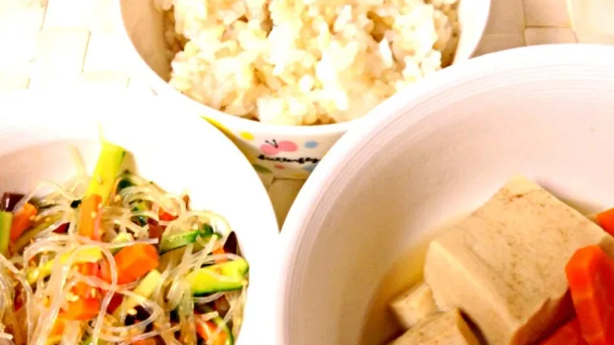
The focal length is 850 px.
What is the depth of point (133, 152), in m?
0.273
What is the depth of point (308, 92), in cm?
26.3
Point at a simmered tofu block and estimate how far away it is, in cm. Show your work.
Pixel: (512, 263)
Edges: (462, 310), (571, 207)
Size in the image = √((571 - 462)² + (310 - 207)²) = 150 px
Physical size ≈ 4.0 cm
Distance = focal length · physical size / size in the image = 850 · 4.0 / 150 = 22.7 cm
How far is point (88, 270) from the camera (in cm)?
25.4
